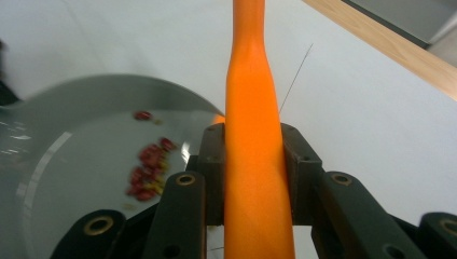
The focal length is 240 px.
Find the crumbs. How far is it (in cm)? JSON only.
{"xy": [148, 173], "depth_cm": 18.9}
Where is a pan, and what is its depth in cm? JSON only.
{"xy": [65, 150], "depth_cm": 19.4}
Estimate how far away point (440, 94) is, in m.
0.26
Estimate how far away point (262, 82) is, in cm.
11.0
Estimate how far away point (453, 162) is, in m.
0.21
